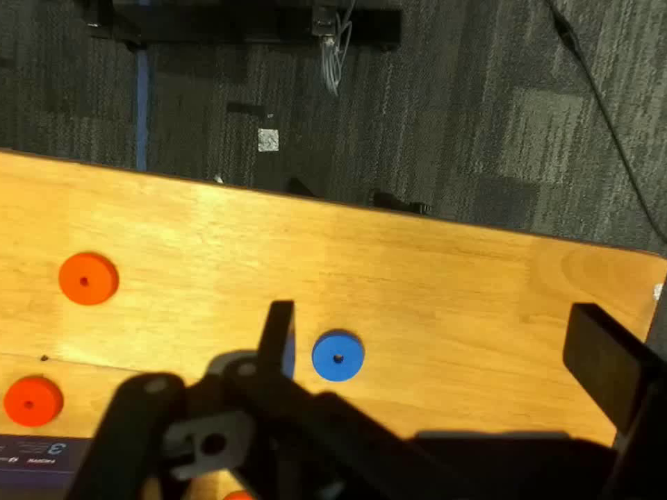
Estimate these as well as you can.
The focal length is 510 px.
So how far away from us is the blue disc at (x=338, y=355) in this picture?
37.0 centimetres
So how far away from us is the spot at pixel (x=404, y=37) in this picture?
116.1 centimetres
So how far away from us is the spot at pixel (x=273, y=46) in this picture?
115.2 centimetres
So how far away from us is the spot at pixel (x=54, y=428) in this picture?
38.2 centimetres
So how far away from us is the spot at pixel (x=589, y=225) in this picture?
128.5 centimetres
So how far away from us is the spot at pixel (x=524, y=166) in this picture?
124.2 centimetres
